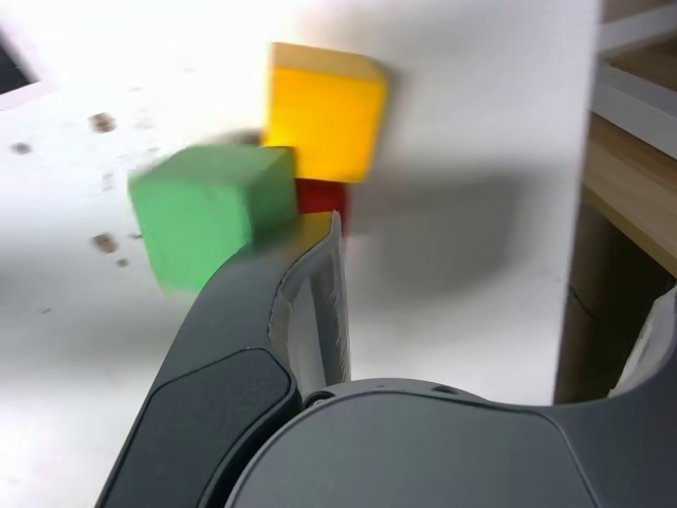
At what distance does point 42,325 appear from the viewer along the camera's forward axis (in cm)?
24.4

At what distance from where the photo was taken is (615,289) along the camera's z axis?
1268 millimetres

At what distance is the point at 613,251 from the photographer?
45.96 inches

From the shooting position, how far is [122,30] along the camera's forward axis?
0.157 meters

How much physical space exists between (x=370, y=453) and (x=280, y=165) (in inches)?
4.05

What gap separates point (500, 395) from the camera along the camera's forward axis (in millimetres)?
349

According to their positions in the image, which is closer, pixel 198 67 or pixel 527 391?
pixel 198 67

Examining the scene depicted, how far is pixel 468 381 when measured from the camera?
33.1cm

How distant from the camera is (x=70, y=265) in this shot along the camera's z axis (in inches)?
8.65

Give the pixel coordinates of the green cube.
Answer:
[211,211]

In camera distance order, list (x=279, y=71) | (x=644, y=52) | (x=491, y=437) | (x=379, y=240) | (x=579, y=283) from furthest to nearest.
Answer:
1. (x=579, y=283)
2. (x=644, y=52)
3. (x=379, y=240)
4. (x=279, y=71)
5. (x=491, y=437)

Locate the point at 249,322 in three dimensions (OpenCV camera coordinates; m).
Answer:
(-0.017, 0.013, 0.082)

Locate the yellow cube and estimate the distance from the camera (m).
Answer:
(323, 110), 0.145 m

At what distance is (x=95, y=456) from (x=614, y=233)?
1.266 meters

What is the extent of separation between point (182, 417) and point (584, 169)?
0.680 meters

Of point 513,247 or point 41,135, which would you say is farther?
point 513,247

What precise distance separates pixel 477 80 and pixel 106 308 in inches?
9.21

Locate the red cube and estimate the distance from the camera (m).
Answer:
(321, 198), 0.168 m

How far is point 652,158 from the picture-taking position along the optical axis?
0.566 m

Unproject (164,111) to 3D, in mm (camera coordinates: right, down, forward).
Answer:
(-74, -62, 177)
